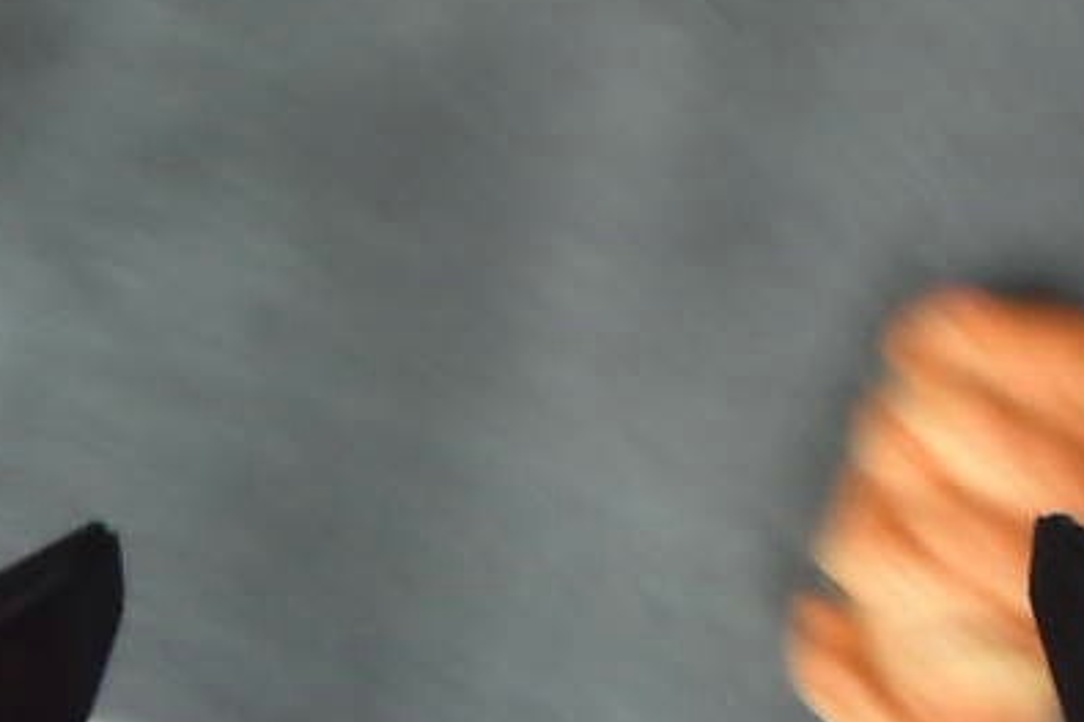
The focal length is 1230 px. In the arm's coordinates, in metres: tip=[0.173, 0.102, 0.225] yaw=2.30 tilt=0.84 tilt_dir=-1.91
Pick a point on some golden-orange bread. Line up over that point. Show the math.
Golden-orange bread: pixel (1019, 410)
Going straight down, the gripper lands at: (934, 639)
Error right in the image: about 0.021 m
Error up in the image: about 0.048 m
Image right, in the arm's axes = (cos(yaw), sin(yaw)) = (cos(2.30), sin(2.30)) = (-0.666, 0.746)
Image up, in the arm's axes = (-sin(yaw), cos(yaw)) = (-0.746, -0.666)
Move = error right * image right + error up * image up = 0.021 * (-0.666, 0.746) + 0.048 * (-0.746, -0.666) = (-0.050, -0.016) m
Goal = tip + move = (0.173, 0.102) + (-0.050, -0.016) = (0.123, 0.086) m
Length of the move = sqrt((-0.050)^2 + (-0.016)^2) = 0.052 m
Lined up before moving (within 0.02 m)? 0.052 >= 0.02, so no
